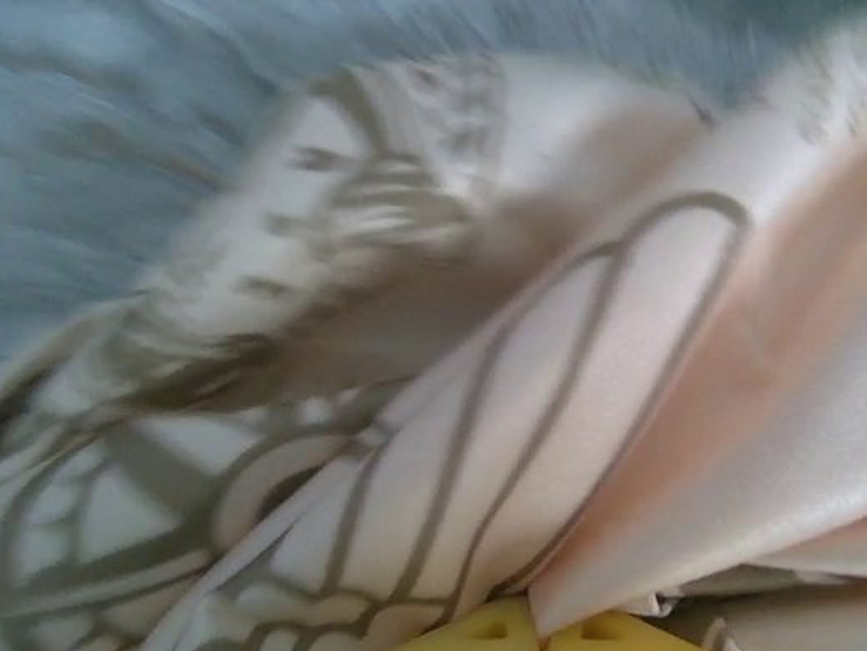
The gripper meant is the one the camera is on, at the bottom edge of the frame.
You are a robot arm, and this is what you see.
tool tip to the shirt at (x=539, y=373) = 43 mm.
